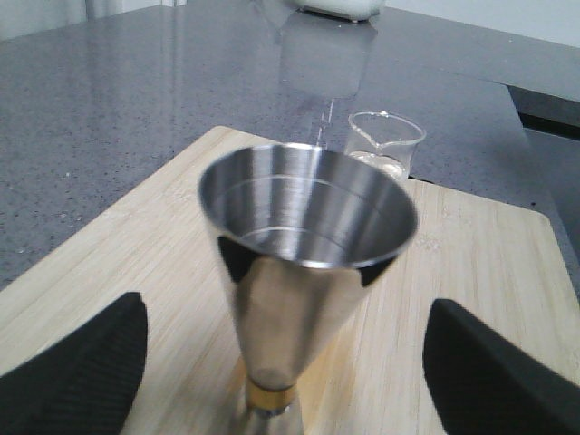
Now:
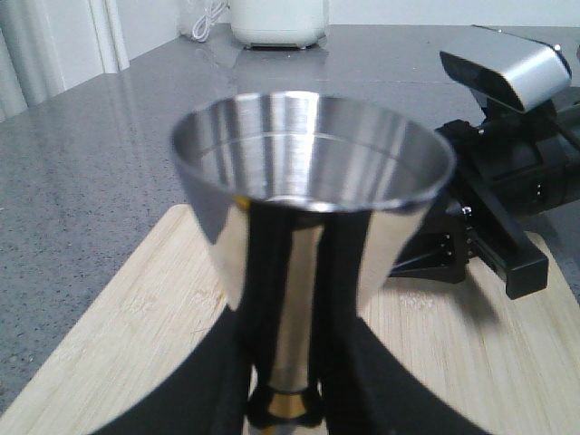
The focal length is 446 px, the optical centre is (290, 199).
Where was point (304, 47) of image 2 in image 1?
[356, 21]
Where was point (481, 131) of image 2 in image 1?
moved
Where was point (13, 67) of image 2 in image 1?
out of view
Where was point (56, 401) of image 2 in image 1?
[105, 246]
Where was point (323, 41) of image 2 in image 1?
[375, 19]
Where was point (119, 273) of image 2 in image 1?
[164, 166]
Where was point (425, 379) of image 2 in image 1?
[422, 297]
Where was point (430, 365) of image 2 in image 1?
[428, 289]
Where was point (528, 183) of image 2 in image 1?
moved
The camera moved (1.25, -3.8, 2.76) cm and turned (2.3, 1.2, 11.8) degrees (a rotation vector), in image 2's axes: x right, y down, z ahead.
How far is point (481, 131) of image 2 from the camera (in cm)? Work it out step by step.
In image 1: it moved, so can't triangulate
Depth by eye ≈ 25.9 cm
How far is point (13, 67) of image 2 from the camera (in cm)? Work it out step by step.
In image 1: out of view, so can't triangulate
Depth by eye ≈ 61.4 cm
